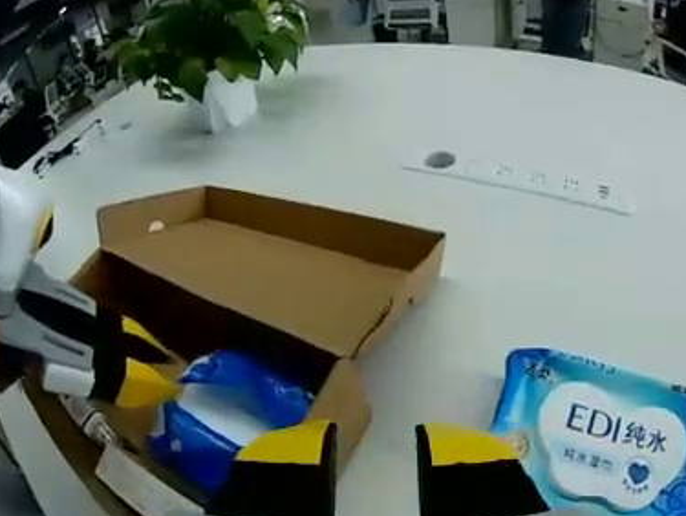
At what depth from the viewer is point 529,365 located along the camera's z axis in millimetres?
222

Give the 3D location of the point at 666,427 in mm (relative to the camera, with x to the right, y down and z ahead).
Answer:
(201, 109, 161)

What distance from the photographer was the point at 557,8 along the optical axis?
6.082 ft

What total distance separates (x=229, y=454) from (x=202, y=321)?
115 millimetres

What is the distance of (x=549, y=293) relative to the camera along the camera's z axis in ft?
0.982

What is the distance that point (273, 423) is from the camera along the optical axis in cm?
22.7

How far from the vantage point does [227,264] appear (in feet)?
1.076

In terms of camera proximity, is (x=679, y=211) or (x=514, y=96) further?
(x=514, y=96)

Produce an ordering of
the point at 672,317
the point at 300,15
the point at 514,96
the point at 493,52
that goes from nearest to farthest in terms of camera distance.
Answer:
the point at 672,317
the point at 514,96
the point at 300,15
the point at 493,52

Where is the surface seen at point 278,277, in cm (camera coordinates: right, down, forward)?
(-5.2, 1.6, 31.2)

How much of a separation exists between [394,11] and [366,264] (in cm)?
326.0

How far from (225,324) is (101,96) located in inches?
256.07

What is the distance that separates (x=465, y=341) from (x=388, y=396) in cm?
7.5

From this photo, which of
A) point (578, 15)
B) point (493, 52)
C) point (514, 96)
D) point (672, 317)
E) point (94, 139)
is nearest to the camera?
point (672, 317)

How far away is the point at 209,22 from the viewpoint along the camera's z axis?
0.533 m

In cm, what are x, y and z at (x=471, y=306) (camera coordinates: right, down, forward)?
(10.7, 4.1, 31.0)

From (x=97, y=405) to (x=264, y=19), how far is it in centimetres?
61.6

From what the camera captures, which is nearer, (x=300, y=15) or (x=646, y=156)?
(x=646, y=156)

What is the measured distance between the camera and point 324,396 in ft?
0.619

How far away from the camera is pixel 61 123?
15.031ft

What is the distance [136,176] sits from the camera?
26.39 inches

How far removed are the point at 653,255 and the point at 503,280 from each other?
6.74 inches
